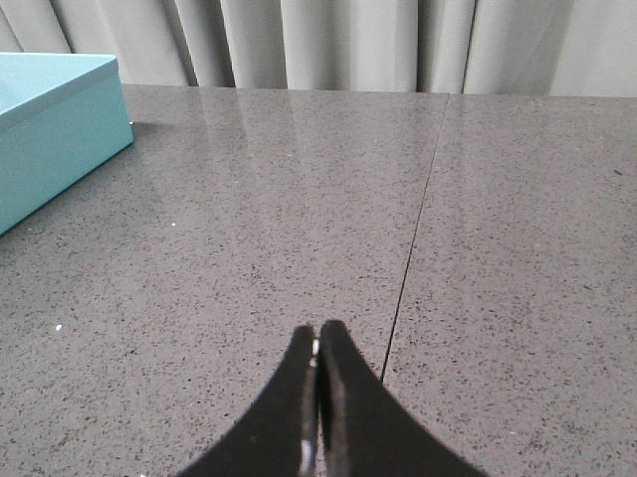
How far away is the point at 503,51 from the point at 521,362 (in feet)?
1.472

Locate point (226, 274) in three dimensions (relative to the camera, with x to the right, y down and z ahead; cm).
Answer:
(-6.9, 3.7, 38.1)

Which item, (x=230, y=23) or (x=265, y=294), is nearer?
(x=265, y=294)

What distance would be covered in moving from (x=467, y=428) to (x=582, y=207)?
0.803 ft

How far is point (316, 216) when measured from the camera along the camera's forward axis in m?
0.438

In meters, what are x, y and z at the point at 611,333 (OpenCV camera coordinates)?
(0.184, 0.066, 0.307)

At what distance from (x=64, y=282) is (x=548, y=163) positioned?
44.7 centimetres

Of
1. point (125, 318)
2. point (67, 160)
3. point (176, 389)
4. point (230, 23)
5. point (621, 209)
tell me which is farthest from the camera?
point (230, 23)

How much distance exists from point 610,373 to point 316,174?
12.08 inches

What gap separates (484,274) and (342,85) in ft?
1.412

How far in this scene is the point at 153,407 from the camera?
0.289 metres

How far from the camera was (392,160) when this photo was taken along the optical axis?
0.510 meters

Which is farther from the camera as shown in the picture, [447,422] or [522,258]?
[522,258]

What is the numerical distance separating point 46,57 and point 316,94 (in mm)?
334

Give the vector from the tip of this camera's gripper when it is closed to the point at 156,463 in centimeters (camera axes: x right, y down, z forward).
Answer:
(-8.7, 9.3, 14.5)

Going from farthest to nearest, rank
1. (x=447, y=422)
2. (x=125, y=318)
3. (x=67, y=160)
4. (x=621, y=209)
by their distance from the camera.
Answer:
(x=67, y=160), (x=621, y=209), (x=125, y=318), (x=447, y=422)

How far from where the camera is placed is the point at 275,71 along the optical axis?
2.405ft

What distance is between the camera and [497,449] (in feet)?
0.828

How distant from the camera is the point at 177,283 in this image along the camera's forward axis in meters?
0.378

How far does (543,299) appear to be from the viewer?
0.334 meters

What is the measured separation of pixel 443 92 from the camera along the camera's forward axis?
2.135 ft

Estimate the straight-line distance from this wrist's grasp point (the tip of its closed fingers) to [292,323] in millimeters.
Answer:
221

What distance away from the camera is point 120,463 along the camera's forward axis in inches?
10.33

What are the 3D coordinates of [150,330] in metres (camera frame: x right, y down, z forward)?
(-0.114, 0.071, 0.340)

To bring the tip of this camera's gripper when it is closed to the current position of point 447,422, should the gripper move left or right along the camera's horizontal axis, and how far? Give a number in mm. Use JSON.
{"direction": "right", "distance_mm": 68}

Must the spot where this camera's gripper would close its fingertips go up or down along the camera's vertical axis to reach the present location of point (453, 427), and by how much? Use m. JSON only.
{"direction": "down", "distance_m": 0.076}

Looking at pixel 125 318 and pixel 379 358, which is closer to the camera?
pixel 379 358
